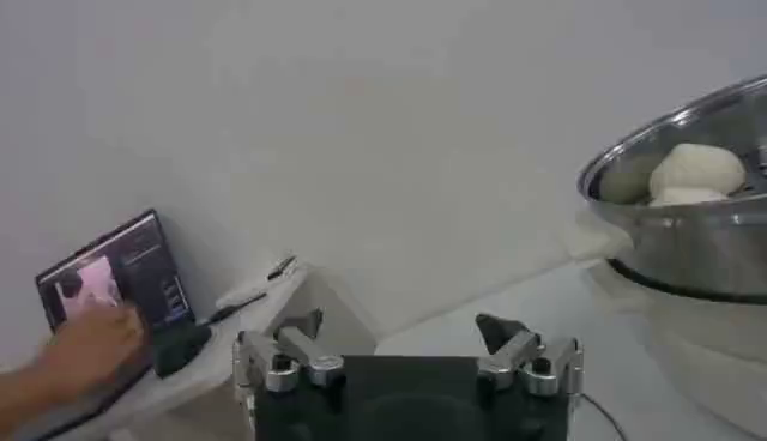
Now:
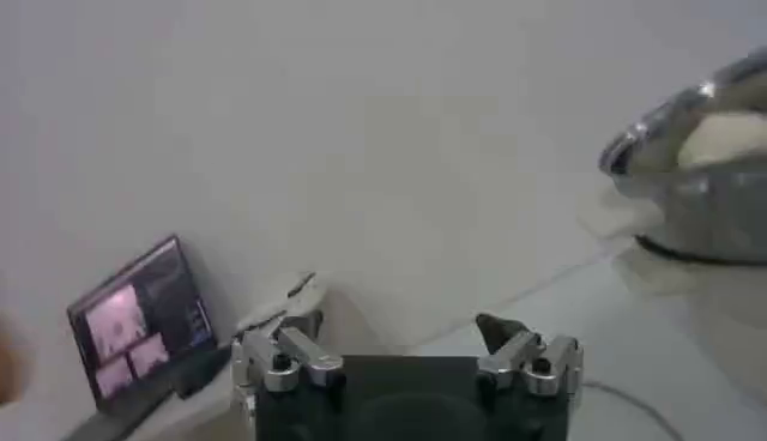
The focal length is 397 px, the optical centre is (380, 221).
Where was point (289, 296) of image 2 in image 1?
[269, 279]
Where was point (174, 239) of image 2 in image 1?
[152, 213]
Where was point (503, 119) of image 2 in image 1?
[491, 120]
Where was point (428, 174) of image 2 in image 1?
[413, 168]
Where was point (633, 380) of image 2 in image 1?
[589, 380]
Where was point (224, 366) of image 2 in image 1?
[204, 347]
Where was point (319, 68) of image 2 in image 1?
[311, 53]
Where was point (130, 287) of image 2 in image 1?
[104, 258]
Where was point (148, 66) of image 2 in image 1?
[130, 32]
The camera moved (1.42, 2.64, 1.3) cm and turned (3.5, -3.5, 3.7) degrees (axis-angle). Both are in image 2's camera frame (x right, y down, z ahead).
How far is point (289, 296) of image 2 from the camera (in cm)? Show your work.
Same point in image 1: (269, 279)
Lens distortion: small
With the camera's turn undone = (269, 279) rotated by (-3.5, 3.5, -3.7) degrees = (298, 309)
Parallax in y = 309 - 296 = 13 px
Pixels from centre = 309 - 221 = 88 px
Depth = (focal length · move down - pixels from centre · move ahead) / parallax = (397 · 2.64 - 88 · 1.3) / 13 = (1048.08 - 114.4) / 13 = 933.68 / 13 = 71.8 cm
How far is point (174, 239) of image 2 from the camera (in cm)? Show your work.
Same point in image 1: (152, 213)
Lens distortion: small
With the camera's turn undone = (152, 213) rotated by (-3.5, 3.5, -3.7) degrees = (184, 251)
Parallax in y = 251 - 239 = 12 px
Pixels from centre = 251 - 221 = 30 px
Depth = (focal length · move down - pixels from centre · move ahead) / parallax = (397 · 2.64 - 30 · 1.3) / 12 = (1048.08 - 39) / 12 = 1009.08 / 12 = 84.1 cm
